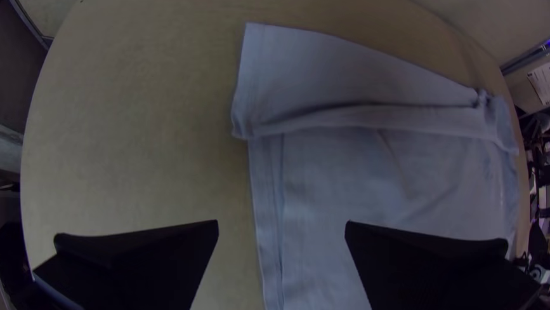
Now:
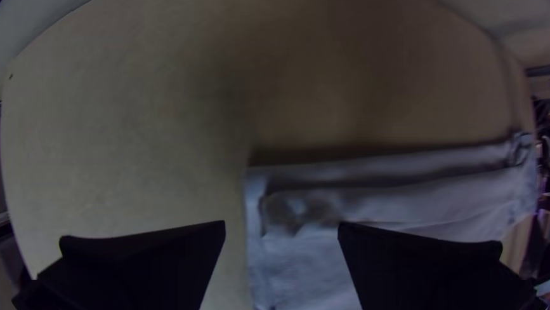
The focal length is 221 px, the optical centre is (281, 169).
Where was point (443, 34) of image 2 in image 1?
[393, 11]
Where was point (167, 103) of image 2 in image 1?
[205, 9]
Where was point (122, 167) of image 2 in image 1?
[166, 33]
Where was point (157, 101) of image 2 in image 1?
[199, 8]
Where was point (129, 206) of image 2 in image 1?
[160, 52]
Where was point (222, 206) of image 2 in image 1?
[226, 53]
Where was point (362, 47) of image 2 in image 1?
[323, 3]
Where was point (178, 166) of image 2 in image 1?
[204, 32]
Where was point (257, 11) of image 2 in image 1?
out of view
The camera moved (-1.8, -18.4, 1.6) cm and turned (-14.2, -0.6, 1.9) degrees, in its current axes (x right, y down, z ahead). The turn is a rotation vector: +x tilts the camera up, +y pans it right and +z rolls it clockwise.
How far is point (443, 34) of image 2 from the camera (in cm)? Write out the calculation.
Match in image 1: (393, 11)
Lens distortion: too large to triangulate
Depth: about 19.2 cm
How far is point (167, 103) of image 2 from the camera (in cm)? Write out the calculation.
Match in image 1: (205, 9)
Lens distortion: too large to triangulate
Depth: about 13.0 cm
